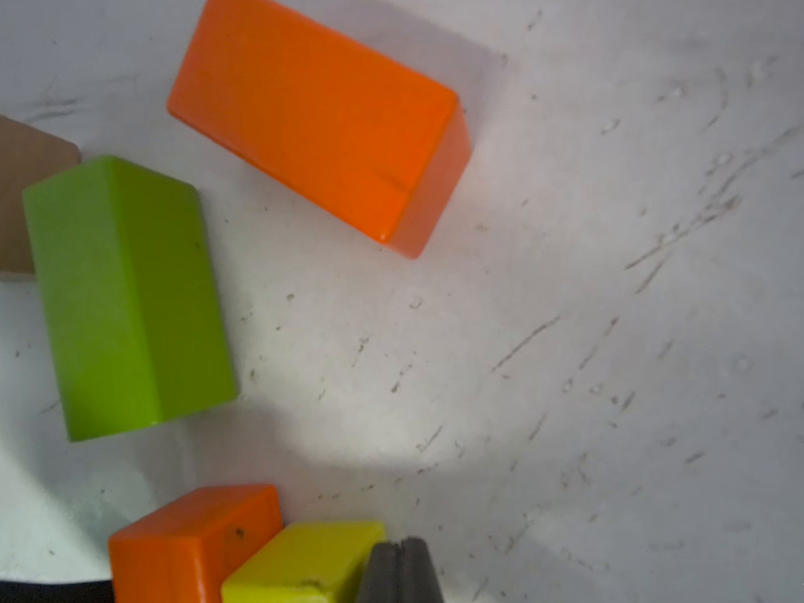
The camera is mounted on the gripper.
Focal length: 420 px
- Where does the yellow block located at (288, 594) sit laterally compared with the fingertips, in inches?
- left 1 in
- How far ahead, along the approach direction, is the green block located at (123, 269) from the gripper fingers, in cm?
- ~3 cm
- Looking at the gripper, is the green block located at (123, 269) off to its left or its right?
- left
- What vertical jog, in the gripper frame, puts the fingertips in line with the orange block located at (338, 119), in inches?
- up 3 in
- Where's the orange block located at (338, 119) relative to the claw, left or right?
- left
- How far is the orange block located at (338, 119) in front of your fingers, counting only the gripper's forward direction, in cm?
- ~3 cm
